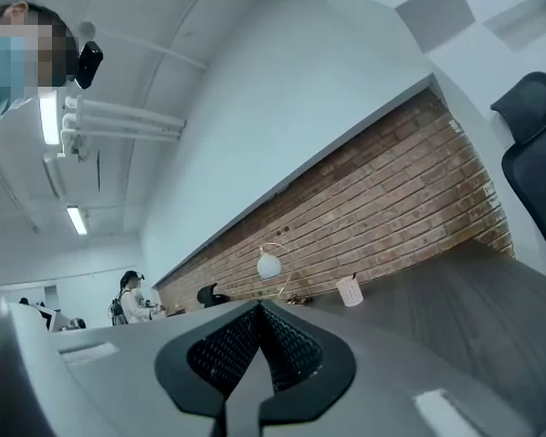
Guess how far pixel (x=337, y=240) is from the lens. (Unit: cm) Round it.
Around 84 centimetres.
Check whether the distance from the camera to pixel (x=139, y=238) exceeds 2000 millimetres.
Yes.
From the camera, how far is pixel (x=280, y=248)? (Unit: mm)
Around 1080 millimetres.
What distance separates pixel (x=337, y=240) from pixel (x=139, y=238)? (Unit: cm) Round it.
Around 508 centimetres.
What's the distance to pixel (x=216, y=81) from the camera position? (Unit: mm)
Around 1216 millimetres.
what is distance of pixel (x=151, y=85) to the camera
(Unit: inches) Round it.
Around 47 inches.
